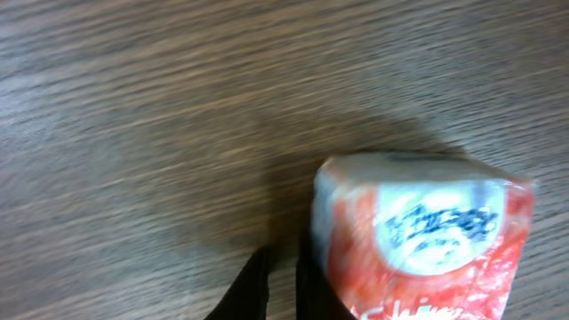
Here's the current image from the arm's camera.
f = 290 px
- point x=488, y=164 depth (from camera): 9.2 centimetres.
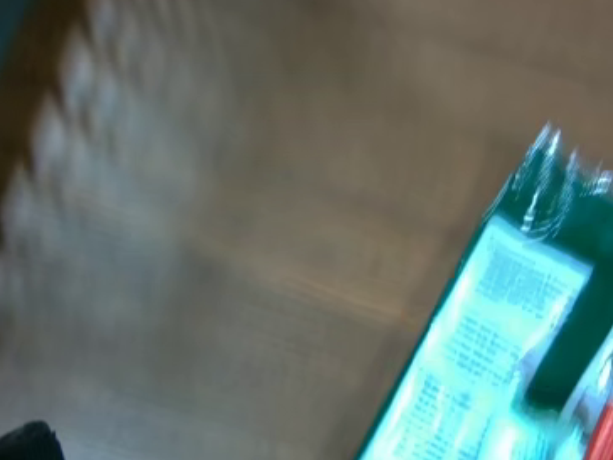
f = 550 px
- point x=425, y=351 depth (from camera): 23.2 centimetres.
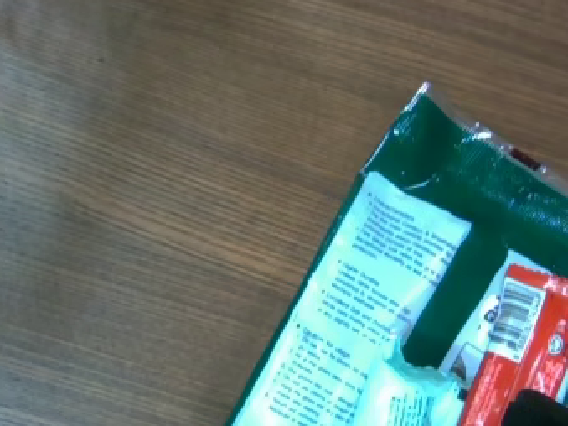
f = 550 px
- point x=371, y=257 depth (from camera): 24.4 centimetres.
